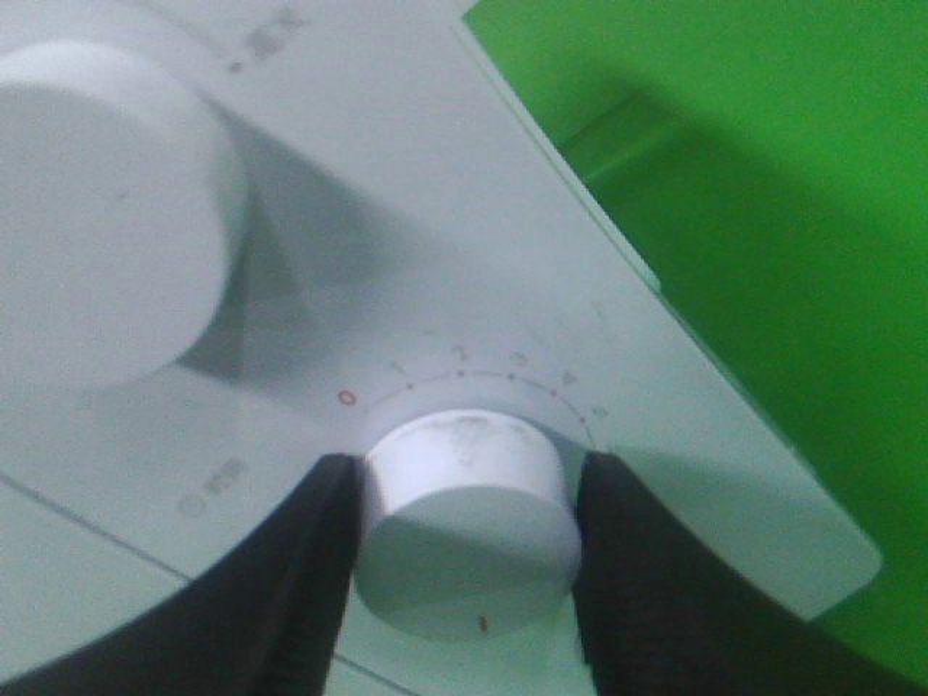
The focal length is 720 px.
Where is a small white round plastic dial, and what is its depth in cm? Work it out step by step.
Position in the image: (460, 541)
Opposite edges: (461, 638), (481, 410)
Apparent span = sqrt((481 - 461)**2 + (638 - 410)**2) = 229 px
Real span ~ 3.6 cm
Depth = focal length * real span / apparent span = 720 * 3.6 / 229 = 11.3 cm
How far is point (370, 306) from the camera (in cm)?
10.6
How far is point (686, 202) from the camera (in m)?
0.311
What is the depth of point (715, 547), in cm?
14.2
